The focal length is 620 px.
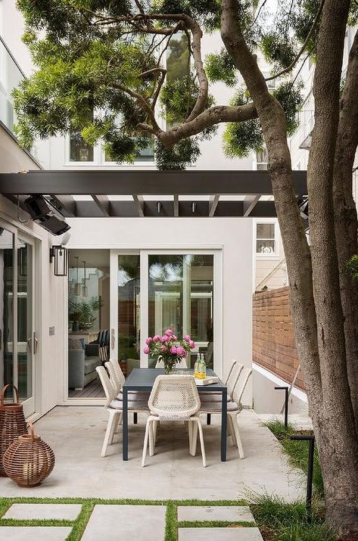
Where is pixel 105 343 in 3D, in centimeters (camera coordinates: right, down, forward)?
(-119, 118, 1005)

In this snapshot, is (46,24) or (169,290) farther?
(169,290)

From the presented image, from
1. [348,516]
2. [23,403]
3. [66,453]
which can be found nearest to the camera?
[348,516]

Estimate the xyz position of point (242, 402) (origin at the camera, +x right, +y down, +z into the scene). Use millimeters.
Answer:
(900, 1875, 8766)

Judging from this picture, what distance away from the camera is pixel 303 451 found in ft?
19.1

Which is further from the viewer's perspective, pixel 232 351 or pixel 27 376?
pixel 232 351

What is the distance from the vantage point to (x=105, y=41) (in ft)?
18.0

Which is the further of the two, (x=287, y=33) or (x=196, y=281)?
(x=196, y=281)

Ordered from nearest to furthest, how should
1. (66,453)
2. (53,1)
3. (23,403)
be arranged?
(53,1) → (66,453) → (23,403)

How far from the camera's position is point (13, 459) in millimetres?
4820

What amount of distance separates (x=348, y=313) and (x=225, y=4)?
88.0 inches

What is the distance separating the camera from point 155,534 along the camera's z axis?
3785mm

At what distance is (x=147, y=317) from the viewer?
29.4ft

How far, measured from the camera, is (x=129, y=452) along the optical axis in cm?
616

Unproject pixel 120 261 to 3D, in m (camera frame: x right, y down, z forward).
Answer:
(-0.85, -0.13, 9.05)

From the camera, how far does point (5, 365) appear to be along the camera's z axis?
6230 millimetres

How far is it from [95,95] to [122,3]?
1.12 meters

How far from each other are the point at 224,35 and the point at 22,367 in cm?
453

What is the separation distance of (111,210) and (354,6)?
345 centimetres

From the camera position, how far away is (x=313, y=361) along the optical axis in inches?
151

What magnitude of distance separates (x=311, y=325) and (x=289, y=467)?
2159 millimetres

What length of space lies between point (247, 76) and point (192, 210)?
323 cm

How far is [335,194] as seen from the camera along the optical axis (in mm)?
4184
